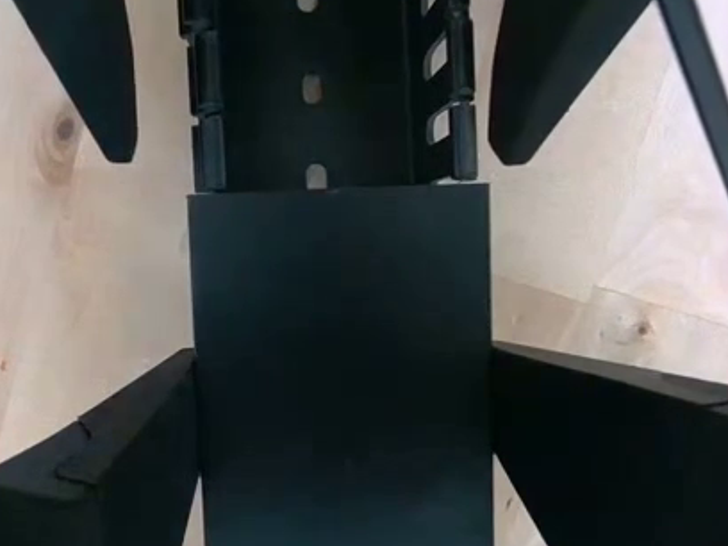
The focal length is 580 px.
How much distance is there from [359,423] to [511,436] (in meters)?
0.025

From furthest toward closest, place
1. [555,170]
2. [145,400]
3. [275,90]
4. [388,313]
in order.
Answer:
1. [555,170]
2. [275,90]
3. [388,313]
4. [145,400]

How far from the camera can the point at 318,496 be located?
3.95 inches

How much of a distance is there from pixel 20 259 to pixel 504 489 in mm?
136

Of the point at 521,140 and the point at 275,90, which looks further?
the point at 275,90

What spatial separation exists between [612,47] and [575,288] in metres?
0.074

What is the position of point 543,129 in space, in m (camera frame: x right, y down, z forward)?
(0.030, -0.024, 0.103)

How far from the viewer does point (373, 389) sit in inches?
3.94

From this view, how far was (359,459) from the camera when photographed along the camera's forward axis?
0.330 ft

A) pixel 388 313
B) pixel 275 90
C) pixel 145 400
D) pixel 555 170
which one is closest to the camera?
pixel 145 400

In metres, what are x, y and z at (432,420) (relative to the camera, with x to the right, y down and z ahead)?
(0.011, 0.025, 0.102)

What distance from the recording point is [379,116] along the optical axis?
133 millimetres

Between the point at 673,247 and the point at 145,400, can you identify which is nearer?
the point at 145,400

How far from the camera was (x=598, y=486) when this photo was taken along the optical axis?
81mm

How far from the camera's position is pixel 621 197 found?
0.507ft

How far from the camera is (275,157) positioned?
0.131 m

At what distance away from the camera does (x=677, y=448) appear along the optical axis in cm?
7.0

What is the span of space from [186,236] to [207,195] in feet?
0.167

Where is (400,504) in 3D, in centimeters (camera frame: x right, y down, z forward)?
(0.6, 4.0, 10.2)

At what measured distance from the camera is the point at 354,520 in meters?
0.101

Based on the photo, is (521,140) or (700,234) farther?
(700,234)

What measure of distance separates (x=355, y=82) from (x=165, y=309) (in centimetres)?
7.2

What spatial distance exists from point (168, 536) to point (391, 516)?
4.0cm
